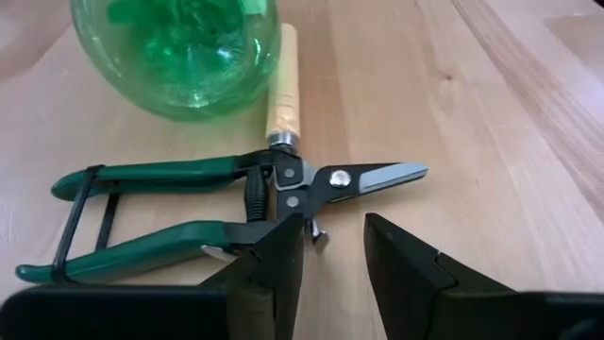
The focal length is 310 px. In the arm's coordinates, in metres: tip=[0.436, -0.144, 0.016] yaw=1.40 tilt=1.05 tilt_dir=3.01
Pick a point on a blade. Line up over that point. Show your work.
Blade: at (403, 173)
Where the gripper would land: (333, 252)
Gap right in the picture ≈ 0.032 m
Gap up in the picture ≈ 0.030 m
Picture right, in the arm's axes = (cos(yaw), sin(yaw)) = (cos(1.40), sin(1.40)) = (0.170, 0.985)
Picture up, in the arm's axes = (-sin(yaw), cos(yaw)) = (-0.985, 0.170)
Move = gap right * picture right + gap up * picture up = 0.032 * (0.170, 0.985) + 0.030 * (-0.985, 0.170) = (-0.024, 0.037) m
Target = tip + move = (0.436, -0.144) + (-0.024, 0.037) = (0.412, -0.107) m
Distance to move = sqrt((-0.024)^2 + 0.037^2) = 0.044 m
Lined up before moving (within 0.02 m)? 0.044 >= 0.02, so no
